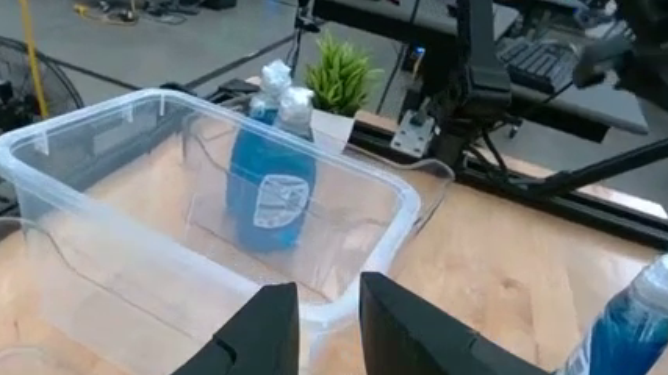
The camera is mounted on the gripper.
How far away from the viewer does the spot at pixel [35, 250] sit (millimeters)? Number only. 334
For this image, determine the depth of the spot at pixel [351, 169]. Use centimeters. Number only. 40.9
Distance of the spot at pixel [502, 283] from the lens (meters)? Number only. 0.582
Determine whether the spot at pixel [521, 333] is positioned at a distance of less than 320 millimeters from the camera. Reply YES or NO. NO
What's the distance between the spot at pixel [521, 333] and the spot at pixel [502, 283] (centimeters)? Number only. 7.8
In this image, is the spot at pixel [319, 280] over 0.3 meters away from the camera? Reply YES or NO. YES
